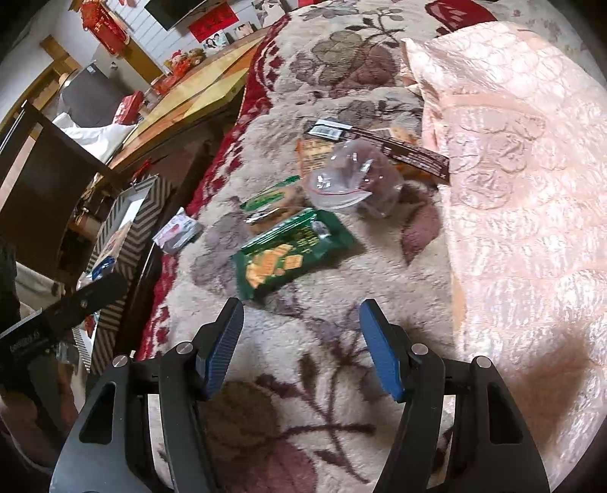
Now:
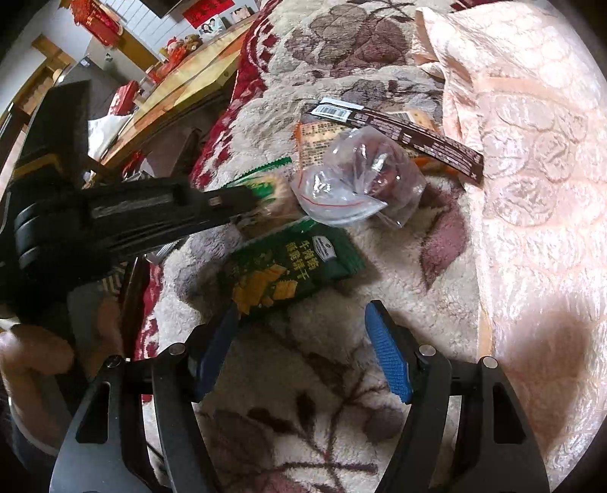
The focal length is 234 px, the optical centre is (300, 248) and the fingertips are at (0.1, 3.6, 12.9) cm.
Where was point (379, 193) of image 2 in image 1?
[366, 188]
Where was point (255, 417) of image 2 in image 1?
[262, 384]
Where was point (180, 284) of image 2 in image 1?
[196, 270]
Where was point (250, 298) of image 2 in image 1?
[263, 271]
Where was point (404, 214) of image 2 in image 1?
[388, 205]
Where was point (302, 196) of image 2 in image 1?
[308, 188]
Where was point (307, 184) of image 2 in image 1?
[311, 181]
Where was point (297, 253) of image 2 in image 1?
[301, 234]
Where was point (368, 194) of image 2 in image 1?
[358, 188]
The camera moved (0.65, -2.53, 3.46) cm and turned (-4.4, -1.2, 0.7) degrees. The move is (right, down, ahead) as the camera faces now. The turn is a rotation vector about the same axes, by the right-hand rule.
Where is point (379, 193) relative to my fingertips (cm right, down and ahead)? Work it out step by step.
Same point in image 1: (366, 188)
Lens distortion: small
Without the rotation = (366, 188) rotated by (4.4, 1.2, -0.7) degrees = (372, 167)
Shift in y = 167 - 193 = -26 px
Pixels from centre = 167 - 248 = -81 px
Depth = (focal length · move down - pixels from centre · move ahead) / shift = (234 · (-2.53) - (-81) · 3.46) / (-26) = (-592.02 - (-280.26)) / (-26) = -311.76 / (-26) = 12.0 cm
Right of the camera ≈ 4.3 cm
Down from the camera ≈ -3.0 cm
From the fingertips = (right, down, depth) - fingertips = (4.3, -3.0, 12.0) - (0.1, 3.6, 12.9) = (4.2, -6.6, -0.9) cm
Between the fingers? no
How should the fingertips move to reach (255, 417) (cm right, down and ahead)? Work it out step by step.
Same point in image 1: (262, 384)
Lens distortion: too large to triangulate
Depth by eye ≈ 12.9 cm
Right of the camera ≈ -3.2 cm
Down from the camera ≈ 11.7 cm
From the fingertips = (right, down, depth) - fingertips = (-3.2, 11.7, 12.9) - (0.1, 3.6, 12.9) = (-3.3, 8.1, 0.0) cm
Between the fingers? no
